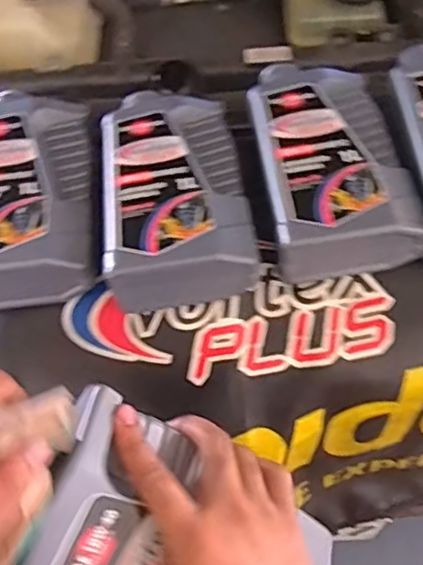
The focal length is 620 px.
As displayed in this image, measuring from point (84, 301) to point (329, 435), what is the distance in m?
0.249

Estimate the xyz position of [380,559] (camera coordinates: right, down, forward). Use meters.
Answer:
(0.458, 0.748, 1.671)

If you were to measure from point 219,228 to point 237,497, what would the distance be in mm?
211

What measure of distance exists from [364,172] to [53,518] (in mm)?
344

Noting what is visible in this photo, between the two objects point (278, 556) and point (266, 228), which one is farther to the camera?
point (266, 228)

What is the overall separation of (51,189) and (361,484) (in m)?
0.439

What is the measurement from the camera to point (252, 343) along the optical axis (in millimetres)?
517

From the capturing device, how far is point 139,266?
477mm

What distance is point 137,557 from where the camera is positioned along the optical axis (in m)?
0.340

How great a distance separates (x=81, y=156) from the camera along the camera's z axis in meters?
0.568

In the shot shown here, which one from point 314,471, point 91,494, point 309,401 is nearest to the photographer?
point 91,494

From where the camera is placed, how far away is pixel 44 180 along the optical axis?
526 millimetres

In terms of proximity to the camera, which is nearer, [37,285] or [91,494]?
[91,494]

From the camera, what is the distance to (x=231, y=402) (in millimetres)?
520

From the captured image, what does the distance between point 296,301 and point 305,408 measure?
3.70 inches

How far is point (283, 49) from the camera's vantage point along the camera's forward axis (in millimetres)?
652

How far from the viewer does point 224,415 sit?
0.521 meters

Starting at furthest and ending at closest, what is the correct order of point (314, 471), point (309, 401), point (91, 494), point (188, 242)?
point (314, 471) → point (309, 401) → point (188, 242) → point (91, 494)

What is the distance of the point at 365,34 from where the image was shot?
0.641 metres

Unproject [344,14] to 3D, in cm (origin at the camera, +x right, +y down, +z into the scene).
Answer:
(14.4, -29.1, 66.6)

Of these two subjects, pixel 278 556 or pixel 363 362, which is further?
pixel 363 362

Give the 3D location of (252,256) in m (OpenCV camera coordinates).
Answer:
(0.032, -0.021, 0.489)

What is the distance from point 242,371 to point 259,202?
14.2 centimetres
